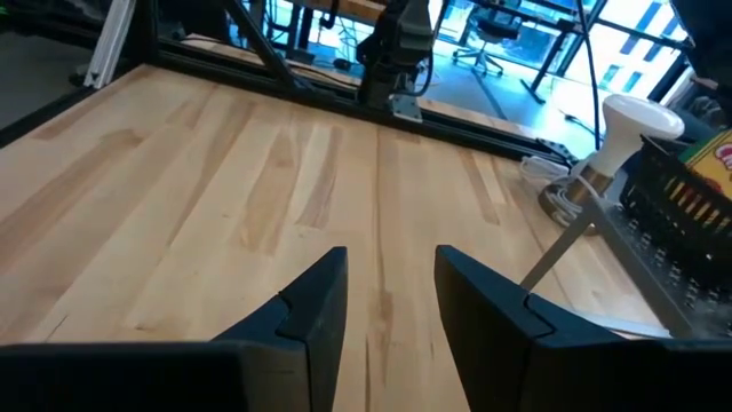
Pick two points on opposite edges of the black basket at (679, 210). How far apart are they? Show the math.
Physical span ≈ 4.7 cm
Edge pixels: (660, 247), (708, 186)
Span in pixels = √((708 − 660)² + (247 − 186)²) = 78 px
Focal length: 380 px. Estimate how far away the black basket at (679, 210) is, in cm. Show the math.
Distance = focal length × physical span ÷ span in pixels = 380 × 4.7 ÷ 78 = 22.9 cm
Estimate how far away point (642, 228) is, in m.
0.26
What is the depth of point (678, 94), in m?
3.13
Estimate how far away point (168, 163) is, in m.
0.41
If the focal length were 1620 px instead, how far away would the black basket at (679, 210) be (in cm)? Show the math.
Distance = focal length × physical span ÷ span in pixels = 1620 × 4.7 ÷ 78 = 97.6 cm
